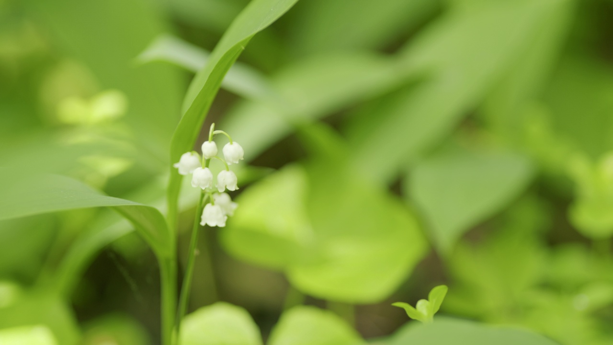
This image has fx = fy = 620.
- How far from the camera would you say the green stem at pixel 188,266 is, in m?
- 0.16 m
